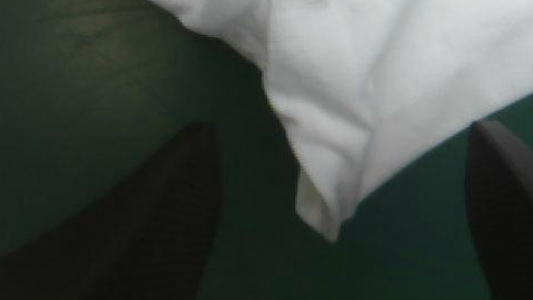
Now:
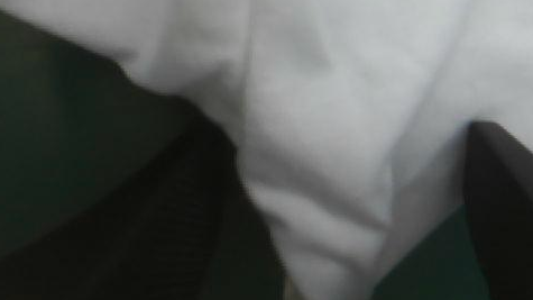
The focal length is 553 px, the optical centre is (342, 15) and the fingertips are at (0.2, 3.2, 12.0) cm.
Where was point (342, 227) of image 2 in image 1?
[338, 124]
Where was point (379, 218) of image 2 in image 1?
[365, 119]
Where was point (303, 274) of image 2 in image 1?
[310, 161]
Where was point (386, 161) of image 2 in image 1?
[369, 73]
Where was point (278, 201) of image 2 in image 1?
[292, 105]
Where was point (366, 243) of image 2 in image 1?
[356, 137]
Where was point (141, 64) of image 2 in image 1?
[194, 13]
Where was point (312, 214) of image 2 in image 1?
[316, 114]
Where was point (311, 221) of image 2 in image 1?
[315, 119]
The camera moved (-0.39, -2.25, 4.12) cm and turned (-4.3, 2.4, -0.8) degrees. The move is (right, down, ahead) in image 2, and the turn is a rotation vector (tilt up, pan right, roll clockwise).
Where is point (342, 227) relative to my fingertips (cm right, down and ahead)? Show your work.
Match in image 1: (338, 124)
Lens distortion: small
Without the rotation = (338, 124) rotated by (4.3, -2.4, 0.8) degrees = (314, 81)
Shift in y = 81 - 227 = -146 px
Pixels from centre = 81 - 15 = 66 px
Depth = (focal length · move down - pixels from centre · move ahead) / shift = (553 · (-2.25) - 66 · 4.12) / (-146) = (-1244.25 - 271.92) / (-146) = -1516.17 / (-146) = 10.4 cm
Right of the camera = (x - centre x) · depth / focal length = (342 - 342) · 10.4 / 553 = 0.0 cm
Down from the camera = (y - centre y) · depth / focal length = (227 - 15) · 10.4 / 553 = 4.0 cm
From the fingertips = (right, down, depth) - fingertips = (0.0, 4.0, 10.4) - (0.2, 3.2, 12.0) = (-0.2, 0.8, -1.6) cm
Between the fingers? yes
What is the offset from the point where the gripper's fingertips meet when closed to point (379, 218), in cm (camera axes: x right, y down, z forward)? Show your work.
Match in image 1: (365, 119)
Lens distortion: small
Without the rotation = (365, 119) rotated by (4.3, -2.4, 0.8) degrees = (341, 77)
Shift in y = 77 - 218 = -141 px
Pixels from centre = 77 - 15 = 62 px
Depth = (focal length · move down - pixels from centre · move ahead) / shift = (553 · (-2.25) - 62 · 4.12) / (-141) = (-1244.25 - 255.44) / (-141) = -1499.69 / (-141) = 10.6 cm
Right of the camera = (x - centre x) · depth / focal length = (379 - 342) · 10.6 / 553 = 0.7 cm
Down from the camera = (y - centre y) · depth / focal length = (218 - 15) · 10.6 / 553 = 3.9 cm
From the fingertips = (right, down, depth) - fingertips = (0.7, 3.9, 10.6) - (0.2, 3.2, 12.0) = (0.5, 0.7, -1.4) cm
Between the fingers? yes
